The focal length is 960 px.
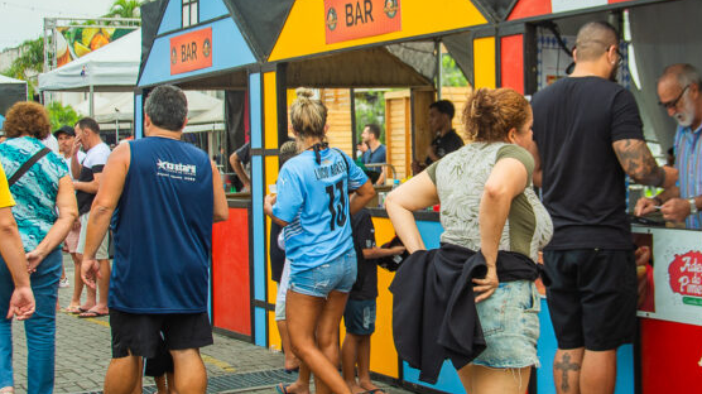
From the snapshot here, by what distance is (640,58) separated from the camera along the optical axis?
265 inches

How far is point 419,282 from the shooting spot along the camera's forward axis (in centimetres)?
363

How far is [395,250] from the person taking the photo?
5.89 m

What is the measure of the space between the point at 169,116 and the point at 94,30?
24135 mm

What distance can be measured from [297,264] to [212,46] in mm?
3901

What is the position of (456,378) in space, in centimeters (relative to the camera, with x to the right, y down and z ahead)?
(66, 113, 606)

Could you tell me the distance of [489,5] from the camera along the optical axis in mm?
5624

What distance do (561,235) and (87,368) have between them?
445 cm

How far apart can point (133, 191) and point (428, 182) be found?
1.87 metres

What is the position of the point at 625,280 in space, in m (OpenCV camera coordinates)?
(1.31, 0.40, 4.55)

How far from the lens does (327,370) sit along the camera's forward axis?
17.2ft

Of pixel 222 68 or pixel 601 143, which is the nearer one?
pixel 601 143

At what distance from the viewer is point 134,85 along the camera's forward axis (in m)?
11.5

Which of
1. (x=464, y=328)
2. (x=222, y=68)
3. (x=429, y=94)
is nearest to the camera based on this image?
(x=464, y=328)

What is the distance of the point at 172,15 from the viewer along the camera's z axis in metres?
9.58

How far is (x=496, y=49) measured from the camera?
5548 millimetres

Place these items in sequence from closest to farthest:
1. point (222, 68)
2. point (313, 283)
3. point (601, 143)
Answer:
point (601, 143), point (313, 283), point (222, 68)

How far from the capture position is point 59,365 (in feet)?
25.6

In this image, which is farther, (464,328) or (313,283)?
(313,283)

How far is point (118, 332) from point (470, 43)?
2.69 meters

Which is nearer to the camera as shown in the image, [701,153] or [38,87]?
[701,153]

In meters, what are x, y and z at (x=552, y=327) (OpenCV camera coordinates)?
(1.11, 0.72, 5.28)

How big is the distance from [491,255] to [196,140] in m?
15.4
